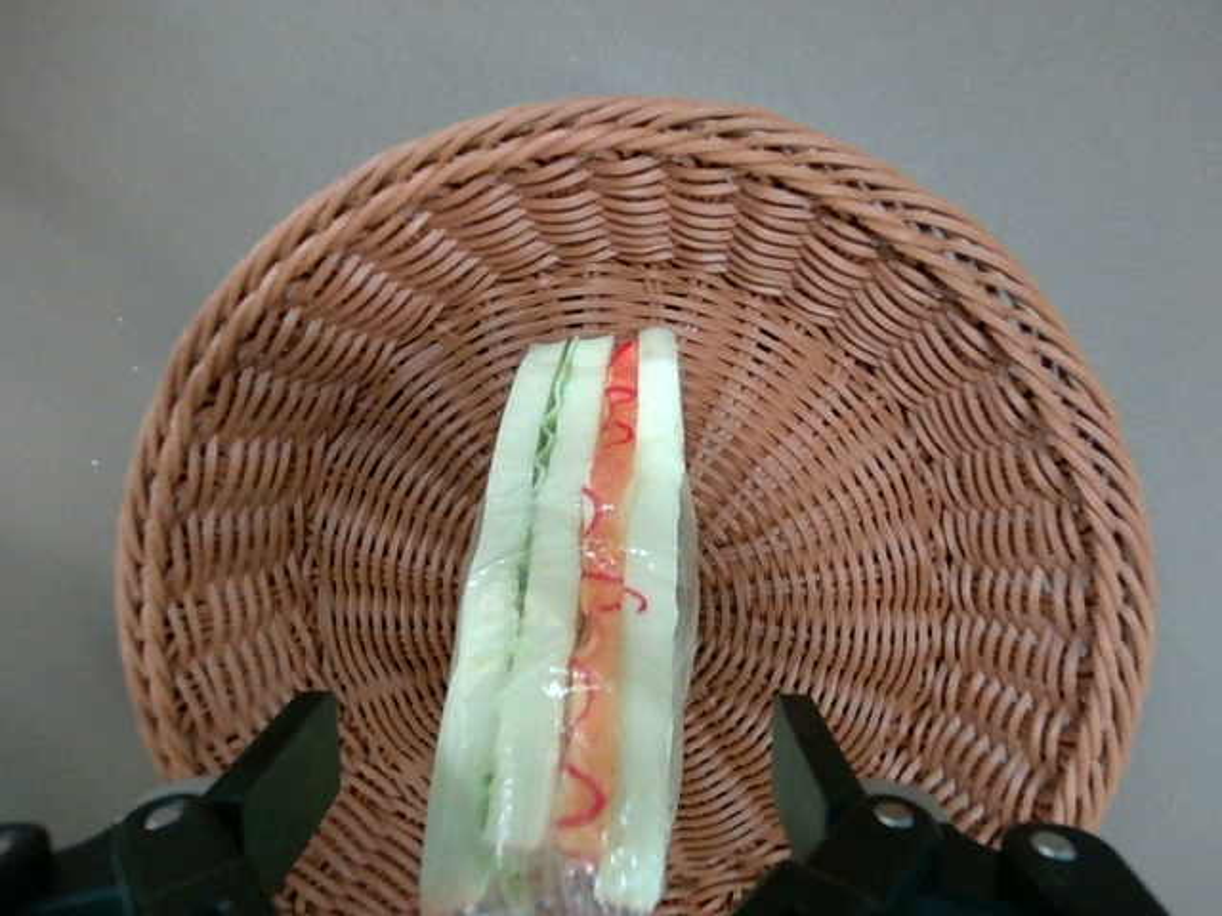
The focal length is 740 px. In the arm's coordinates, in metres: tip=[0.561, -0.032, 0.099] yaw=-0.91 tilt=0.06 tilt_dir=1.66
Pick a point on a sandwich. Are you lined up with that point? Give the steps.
Sandwich: at (573, 649)
Where the gripper would land: (561, 704)
Offset right in the image ≈ 0.003 m
Offset up in the image ≈ 0.014 m
Image right, in the arm's axes = (cos(yaw), sin(yaw)) = (cos(-0.91), sin(-0.91)) = (0.614, -0.790)
Image up, in the arm's axes = (-sin(yaw), cos(yaw)) = (0.790, 0.614)
Move = offset right × image right + offset up × image up = 0.003 × (0.614, -0.790) + 0.014 × (0.790, 0.614) = (0.013, 0.006) m
New position = tip + move = (0.561, -0.032) + (0.013, 0.006) = (0.574, -0.026) m
Distance to move = √(0.013² + 0.006²) = 0.014 m
Lined up (within 0.02 m)? 0.014 < 0.02, so yes
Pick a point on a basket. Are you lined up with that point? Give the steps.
Basket: at (898, 479)
Where the gripper would land: (561, 704)
Offset right in the image ≈ 0.099 m
Offset up in the image ≈ 0.037 m
Image right, in the arm's axes = (cos(yaw), sin(yaw)) = (cos(-0.91), sin(-0.91)) = (0.614, -0.790)
Image up, in the arm's axes = (-sin(yaw), cos(yaw)) = (0.790, 0.614)
Move = offset right × image right + offset up × image up = 0.099 × (0.614, -0.790) + 0.037 × (0.790, 0.614) = (0.090, -0.055) m
New position = tip + move = (0.561, -0.032) + (0.090, -0.055) = (0.651, -0.087) m
Distance to move = √(0.090² + (-0.055)²) = 0.105 m
Lined up (within 0.02 m)? 0.105 ≥ 0.02, so no
